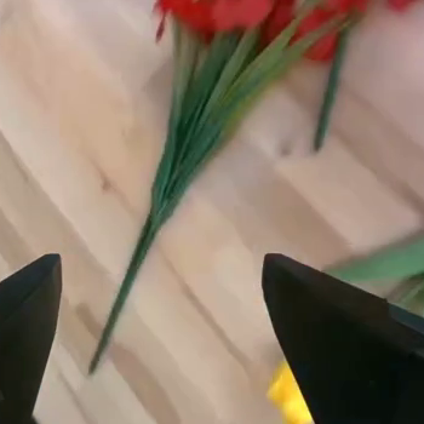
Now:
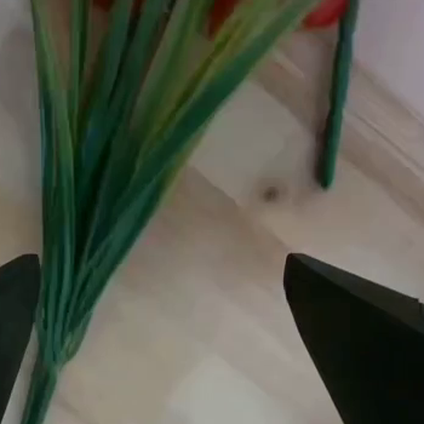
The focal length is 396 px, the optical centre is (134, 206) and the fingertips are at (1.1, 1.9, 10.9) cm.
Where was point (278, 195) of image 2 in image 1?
[290, 153]
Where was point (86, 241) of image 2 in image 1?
[180, 154]
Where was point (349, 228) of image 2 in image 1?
[331, 179]
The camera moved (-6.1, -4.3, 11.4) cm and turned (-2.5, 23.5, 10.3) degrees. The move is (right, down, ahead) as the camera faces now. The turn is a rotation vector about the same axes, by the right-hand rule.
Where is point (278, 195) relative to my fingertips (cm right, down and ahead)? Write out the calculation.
Same point in image 1: (290, 153)
Lens distortion: small
Corrected for the turn = (290, 153) rotated by (2.5, -23.5, -10.3) degrees = (109, 128)
Parallax in x = 109 - 278 = -169 px
Pixels from centre = 109 - 134 = -25 px
Depth = (focal length · move right - pixels from centre · move ahead) / parallax = (396 · (-6.1) - (-25) · 11.4) / (-169) = (-2415.6 - (-285)) / (-169) = -2130.6 / (-169) = 12.6 cm
Right of the camera = (x - centre x) · depth / focal length = (278 - 134) · 12.6 / 396 = 4.6 cm
Down from the camera = (y - centre y) · depth / focal length = (195 - 206) · 12.6 / 396 = -0.3 cm
Offset = (right, down, depth) - fingertips = (4.6, -0.3, 12.6) - (1.1, 1.9, 10.9) = (3.5, -2.2, 1.7) cm
Between the fingers? no
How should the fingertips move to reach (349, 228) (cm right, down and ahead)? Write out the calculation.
Same point in image 1: (331, 179)
Lens distortion: small
Corrected for the turn = (331, 179) rotated by (2.5, -23.5, -10.3) degrees = (147, 147)
Parallax in x = 147 - 349 = -202 px
Pixels from centre = 147 - 134 = 13 px
Depth = (focal length · move right - pixels from centre · move ahead) / parallax = (396 · (-6.1) - 13 · 11.4) / (-202) = (-2415.6 - 148.2) / (-202) = -2563.8 / (-202) = 12.7 cm
Right of the camera = (x - centre x) · depth / focal length = (349 - 134) · 12.7 / 396 = 6.9 cm
Down from the camera = (y - centre y) · depth / focal length = (228 - 206) · 12.7 / 396 = 0.7 cm
Offset = (right, down, depth) - fingertips = (6.9, 0.7, 12.7) - (1.1, 1.9, 10.9) = (5.8, -1.2, 1.8) cm
Between the fingers? no
